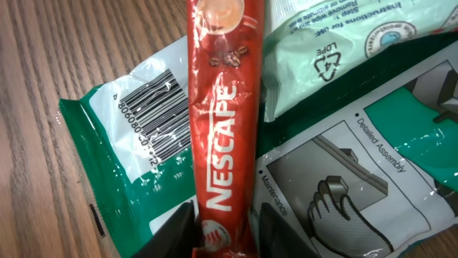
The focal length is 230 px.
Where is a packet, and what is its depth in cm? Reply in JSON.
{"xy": [225, 21], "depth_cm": 7.7}
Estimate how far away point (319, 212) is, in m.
0.089
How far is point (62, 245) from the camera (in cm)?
12.5
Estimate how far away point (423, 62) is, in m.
0.095
